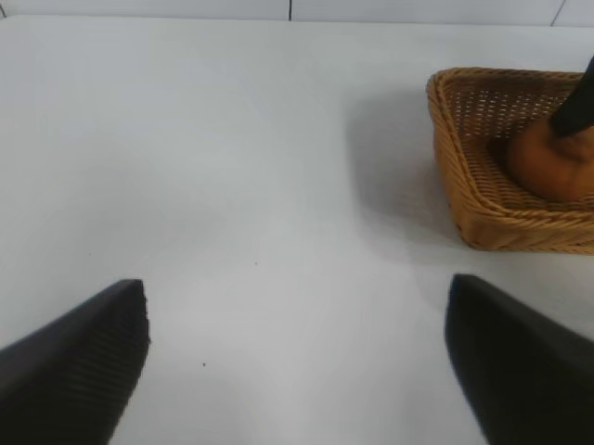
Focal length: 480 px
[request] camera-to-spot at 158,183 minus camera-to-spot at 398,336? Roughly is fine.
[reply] Around 0.09 metres deeper.
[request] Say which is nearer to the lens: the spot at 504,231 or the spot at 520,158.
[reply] The spot at 504,231 sits closer.
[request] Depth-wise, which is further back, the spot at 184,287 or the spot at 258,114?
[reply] The spot at 258,114 is farther.
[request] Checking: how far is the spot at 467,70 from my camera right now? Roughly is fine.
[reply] That's 0.50 metres.
